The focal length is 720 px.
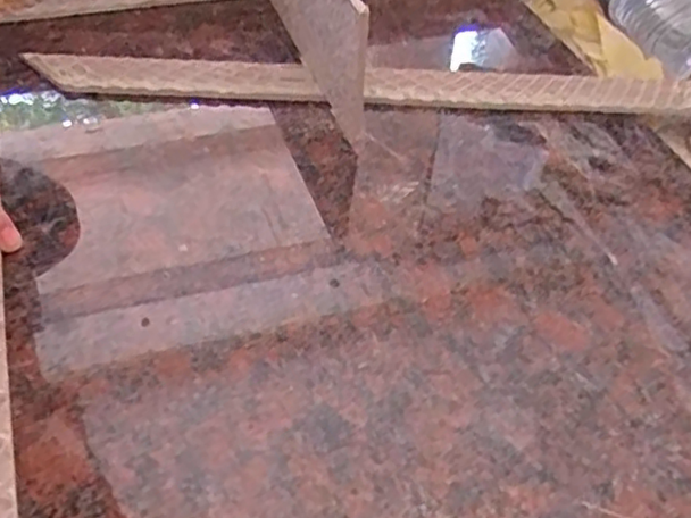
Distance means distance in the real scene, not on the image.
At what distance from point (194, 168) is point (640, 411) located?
32.5cm

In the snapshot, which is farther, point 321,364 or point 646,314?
point 646,314

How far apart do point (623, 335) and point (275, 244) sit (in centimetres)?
21.9

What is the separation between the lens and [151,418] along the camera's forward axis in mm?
363

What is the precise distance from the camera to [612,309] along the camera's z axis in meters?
0.444

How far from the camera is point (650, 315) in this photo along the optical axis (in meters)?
0.443

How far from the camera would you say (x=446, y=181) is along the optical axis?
0.520 meters

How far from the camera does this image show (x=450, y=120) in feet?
1.868

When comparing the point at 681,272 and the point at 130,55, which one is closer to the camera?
the point at 681,272

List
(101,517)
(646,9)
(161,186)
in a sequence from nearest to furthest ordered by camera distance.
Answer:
(101,517), (161,186), (646,9)

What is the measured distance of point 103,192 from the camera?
19.08 inches

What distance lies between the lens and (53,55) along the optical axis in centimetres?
59.1

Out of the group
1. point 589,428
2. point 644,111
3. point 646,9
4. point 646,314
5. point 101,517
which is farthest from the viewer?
point 646,9

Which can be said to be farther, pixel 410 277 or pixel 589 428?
pixel 410 277

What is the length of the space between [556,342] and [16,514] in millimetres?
297

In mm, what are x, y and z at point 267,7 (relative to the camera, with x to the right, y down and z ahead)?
(-74, -240, 679)

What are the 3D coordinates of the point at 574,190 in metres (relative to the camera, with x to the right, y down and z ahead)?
(0.166, -0.050, 0.524)

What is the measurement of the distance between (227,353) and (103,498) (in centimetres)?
10.0

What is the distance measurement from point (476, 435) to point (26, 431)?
22.8cm

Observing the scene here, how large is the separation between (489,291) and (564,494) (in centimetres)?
13.3

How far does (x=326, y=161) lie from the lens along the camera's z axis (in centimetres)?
52.5

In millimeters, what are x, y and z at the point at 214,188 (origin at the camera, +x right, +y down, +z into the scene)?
(-91, -49, 493)

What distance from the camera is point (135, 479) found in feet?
1.110
